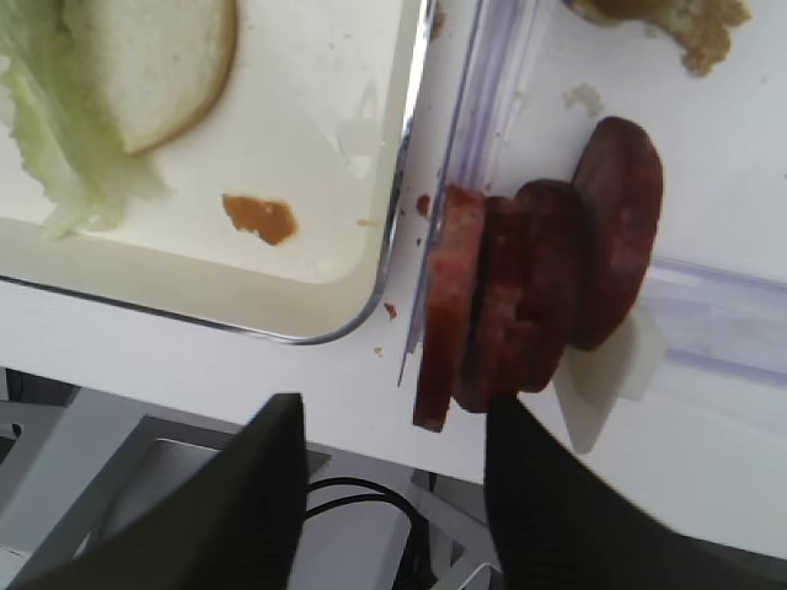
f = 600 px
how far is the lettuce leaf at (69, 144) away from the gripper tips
5.1 inches
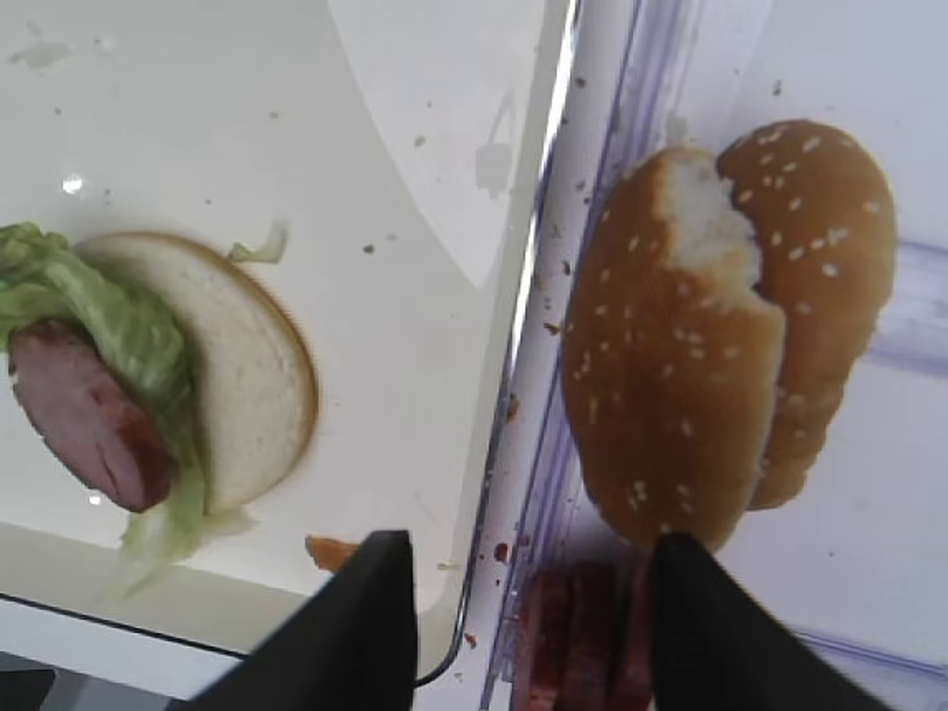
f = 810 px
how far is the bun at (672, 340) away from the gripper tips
1.9 inches
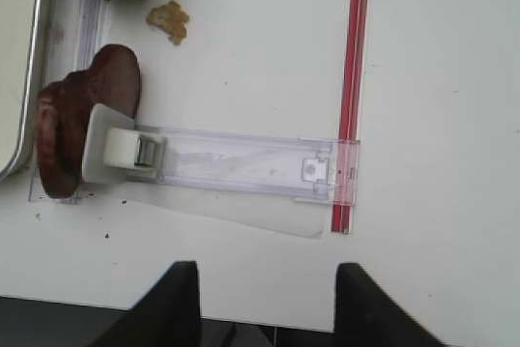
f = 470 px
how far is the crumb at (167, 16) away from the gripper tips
8.7 inches
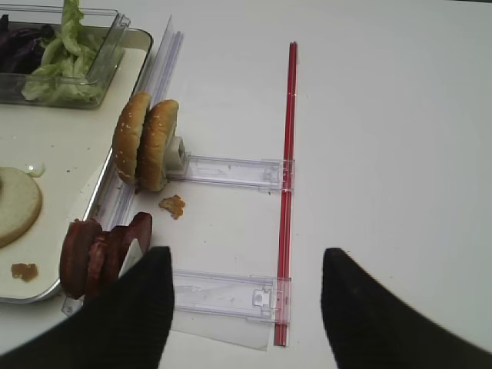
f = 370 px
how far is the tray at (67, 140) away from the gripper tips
14.6 inches
